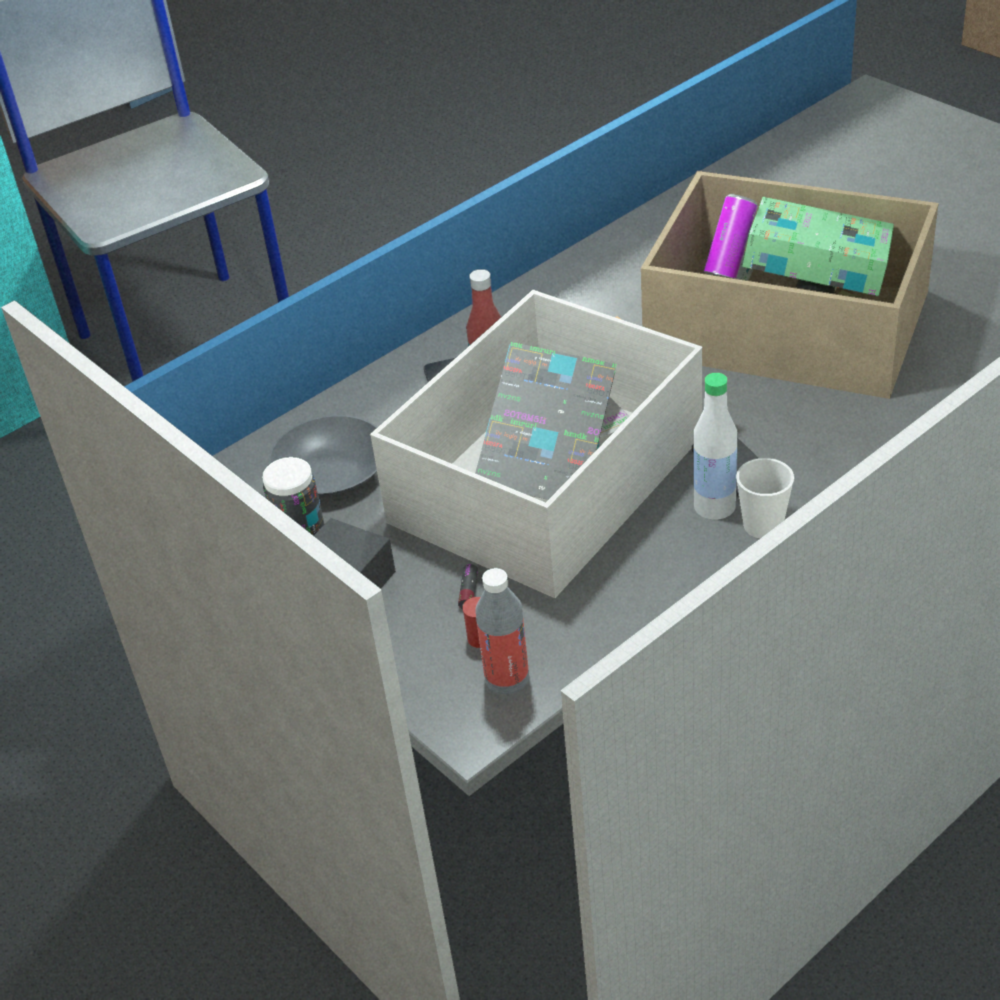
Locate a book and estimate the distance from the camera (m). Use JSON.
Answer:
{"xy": [544, 419], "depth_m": 2.274}

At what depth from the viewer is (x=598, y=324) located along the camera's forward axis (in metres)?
2.38

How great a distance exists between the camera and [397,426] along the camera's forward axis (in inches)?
88.07

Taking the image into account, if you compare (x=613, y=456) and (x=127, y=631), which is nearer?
(x=613, y=456)

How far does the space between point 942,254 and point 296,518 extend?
1243mm

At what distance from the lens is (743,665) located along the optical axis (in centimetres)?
179.7

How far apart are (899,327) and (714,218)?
455mm

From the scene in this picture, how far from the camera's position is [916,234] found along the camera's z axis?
8.380ft

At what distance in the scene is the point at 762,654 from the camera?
1.82 meters

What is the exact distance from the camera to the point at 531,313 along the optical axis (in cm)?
243.6

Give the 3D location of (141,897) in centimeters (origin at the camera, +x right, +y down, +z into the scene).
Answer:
(-59.6, 66.1, 261.5)

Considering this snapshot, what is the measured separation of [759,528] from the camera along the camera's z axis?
2.21m

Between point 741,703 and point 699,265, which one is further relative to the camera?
point 699,265

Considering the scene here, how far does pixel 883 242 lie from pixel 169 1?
137.77 inches

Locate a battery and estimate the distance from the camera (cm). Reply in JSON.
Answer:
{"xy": [467, 584], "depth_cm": 217.5}

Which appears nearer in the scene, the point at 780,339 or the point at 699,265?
the point at 780,339

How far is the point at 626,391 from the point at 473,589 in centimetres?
45.2

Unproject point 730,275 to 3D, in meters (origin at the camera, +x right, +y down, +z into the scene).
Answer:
(0.372, -0.362, 2.538)

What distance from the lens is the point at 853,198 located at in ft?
8.38
